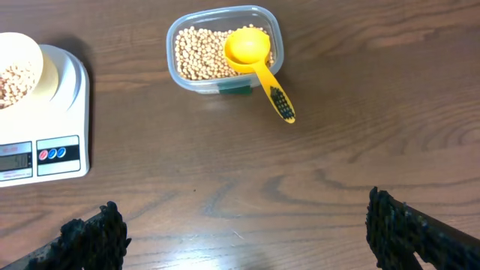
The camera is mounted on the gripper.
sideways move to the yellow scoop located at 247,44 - 1.2 centimeters to the right
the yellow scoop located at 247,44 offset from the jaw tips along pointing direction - 29.0 centimeters
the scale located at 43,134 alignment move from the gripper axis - 29.7 centimeters to the left; 8.3 centimeters down
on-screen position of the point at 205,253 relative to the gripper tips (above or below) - below
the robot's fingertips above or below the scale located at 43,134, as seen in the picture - below
